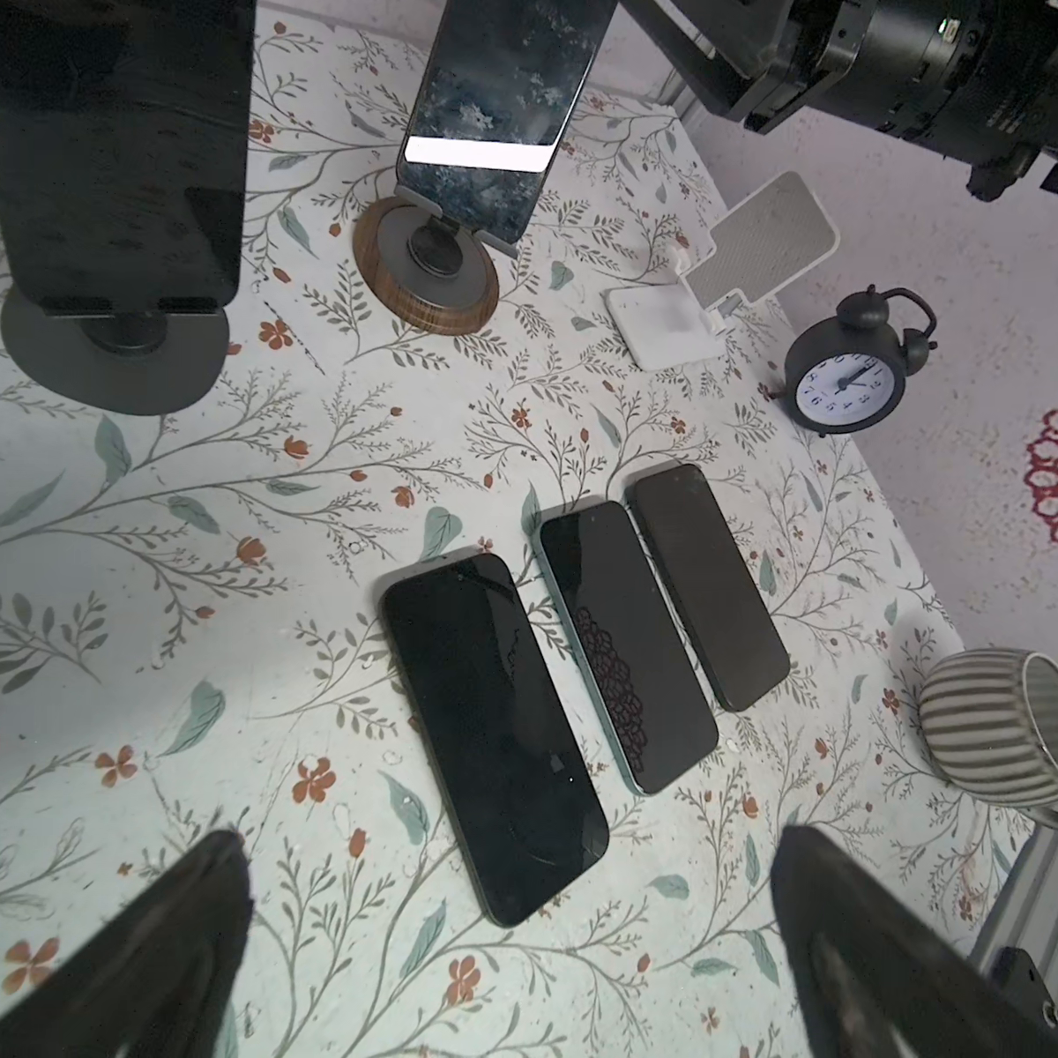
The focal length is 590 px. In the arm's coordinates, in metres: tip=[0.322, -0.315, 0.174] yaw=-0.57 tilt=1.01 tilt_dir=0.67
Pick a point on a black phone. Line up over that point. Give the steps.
Black phone: pixel (703, 570)
Where the gripper would land: (305, 853)
Gap right in the picture ≈ 0.224 m
Gap up in the picture ≈ 0.149 m
Picture right, in the arm's axes = (cos(yaw), sin(yaw)) = (cos(-0.57), sin(-0.57)) = (0.842, -0.540)
Picture up, in the arm's axes = (-sin(yaw), cos(yaw)) = (0.540, 0.842)
Move = gap right × picture right + gap up × picture up = 0.224 × (0.842, -0.540) + 0.149 × (0.540, 0.842) = (0.269, 0.004) m
Target = tip + move = (0.322, -0.315) + (0.269, 0.004) = (0.591, -0.311) m
Length of the move = √(0.269² + 0.004²) = 0.269 m
Lined up to begin with (within 0.02 m)? 0.269 ≥ 0.02, so no
